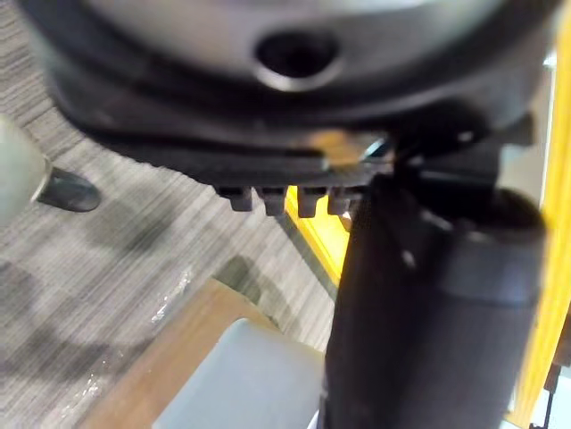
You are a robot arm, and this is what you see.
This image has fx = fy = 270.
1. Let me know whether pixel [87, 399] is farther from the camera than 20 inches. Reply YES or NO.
YES
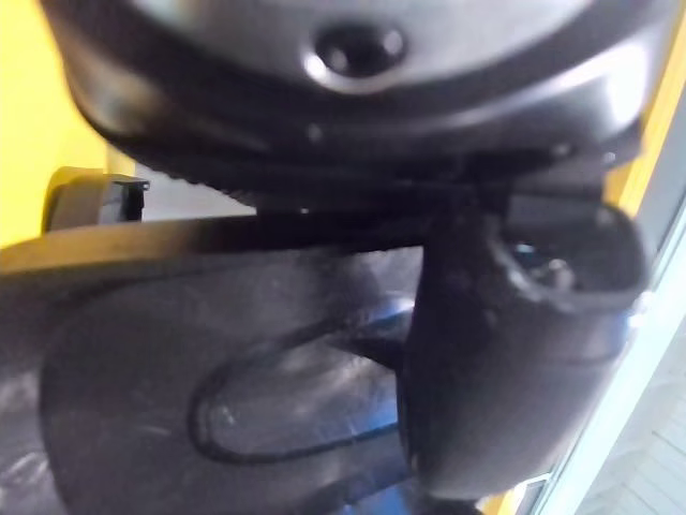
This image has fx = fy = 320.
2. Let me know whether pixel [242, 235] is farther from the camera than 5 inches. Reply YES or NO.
NO
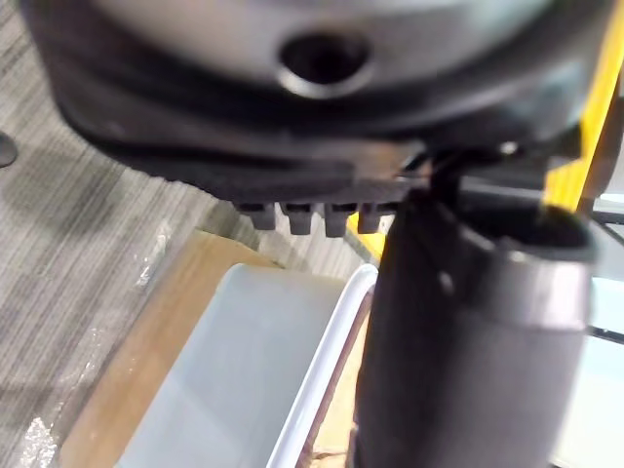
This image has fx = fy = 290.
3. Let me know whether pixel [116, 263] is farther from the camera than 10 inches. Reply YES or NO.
YES
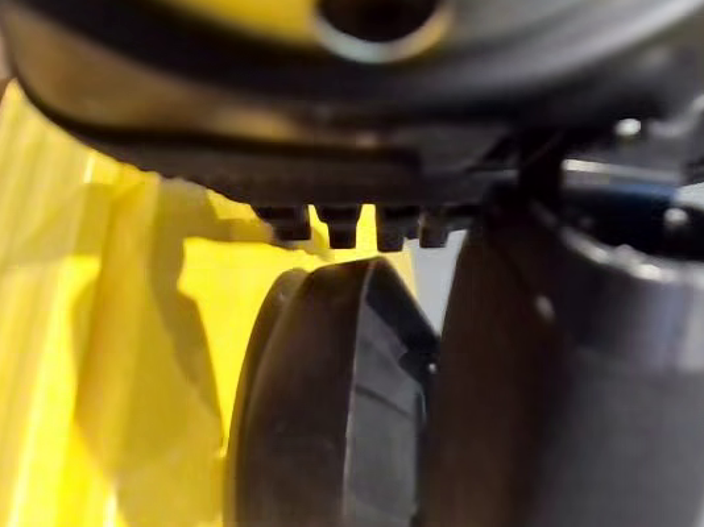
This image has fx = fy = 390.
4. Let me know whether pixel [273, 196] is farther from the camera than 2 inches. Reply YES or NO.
YES
